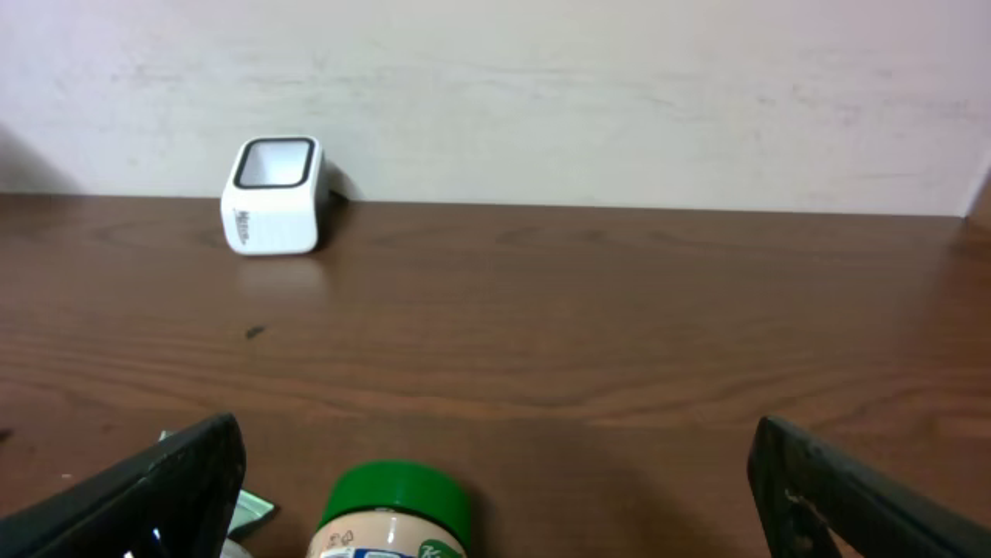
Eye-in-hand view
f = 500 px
Operator: Vertically, in the tool's frame, how far is it from the tool tip's line to the green screw lid, in cm? Format: JSON Use signs: + is up.
Robot: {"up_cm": -9.2}
Operator: Does the green screw lid sit on the left-hand side of the gripper in this picture? Format: JSON
Robot: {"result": true}
Operator: Does the TCP fall short of the green screw lid after 10 cm along its heading? Format: JSON
Robot: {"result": false}
